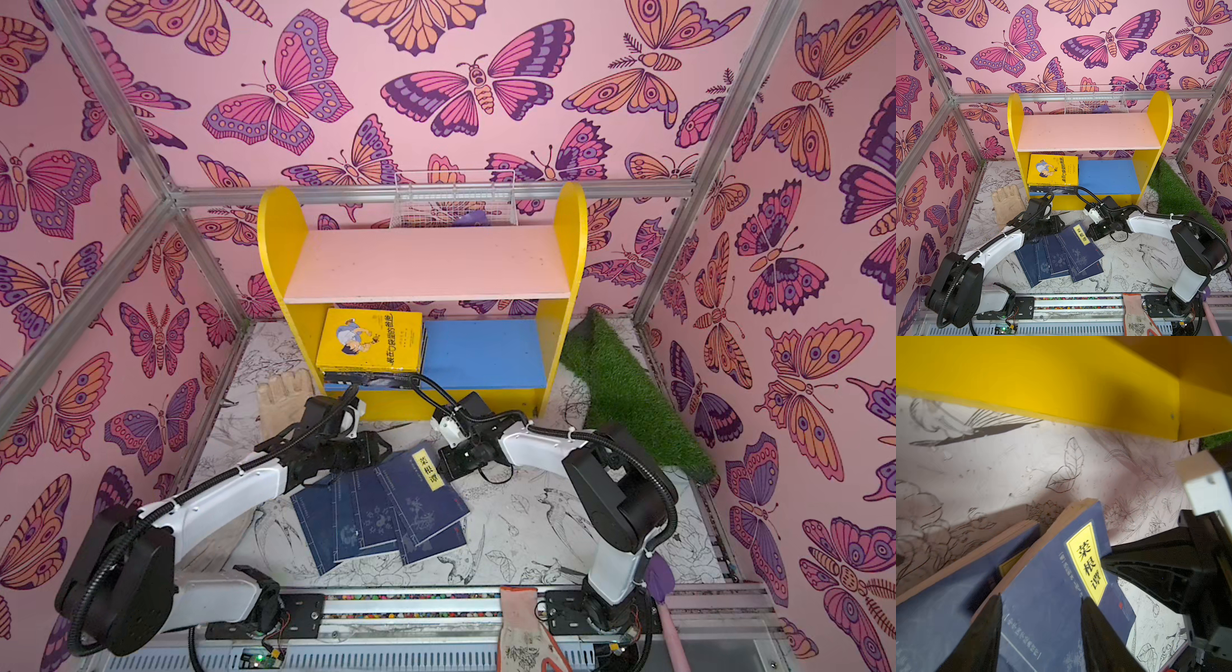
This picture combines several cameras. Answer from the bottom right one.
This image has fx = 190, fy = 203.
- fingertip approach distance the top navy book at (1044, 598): 42 millimetres
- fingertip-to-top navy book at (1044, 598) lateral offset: right: 4 millimetres
